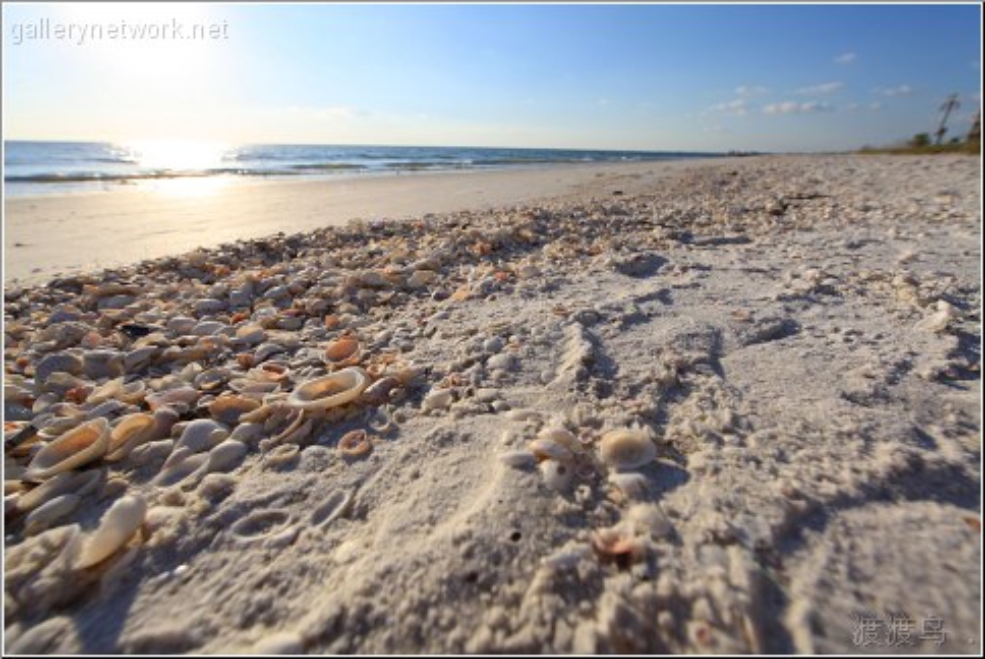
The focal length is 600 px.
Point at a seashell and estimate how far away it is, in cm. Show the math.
Location: (70, 450)
Edge pixels: (25, 476), (108, 428)
Size in the image = √((108 − 25)² + (476 − 428)²) = 96 px
Real size ≈ 5.0 cm
Distance from the camera = focal length × real size ÷ size in the image = 600 × 5.0 ÷ 96 = 31.2 cm
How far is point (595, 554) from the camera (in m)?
0.276
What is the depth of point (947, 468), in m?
0.291
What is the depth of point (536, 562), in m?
0.276
